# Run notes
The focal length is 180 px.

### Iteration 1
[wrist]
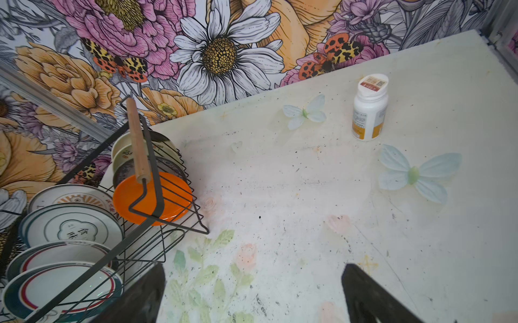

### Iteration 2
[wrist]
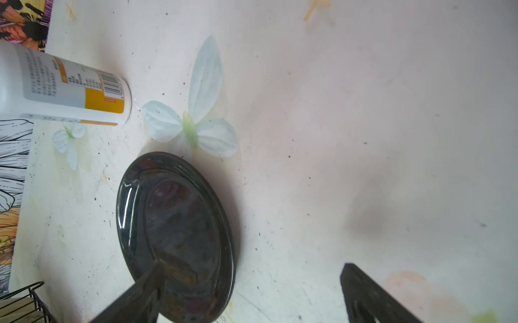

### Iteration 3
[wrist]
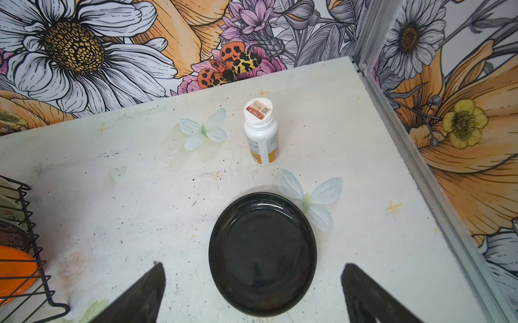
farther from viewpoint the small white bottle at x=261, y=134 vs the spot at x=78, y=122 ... The spot at x=78, y=122.
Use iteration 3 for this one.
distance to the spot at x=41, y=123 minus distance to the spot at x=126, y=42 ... 12 cm.
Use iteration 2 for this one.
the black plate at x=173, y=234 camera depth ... 18 cm.
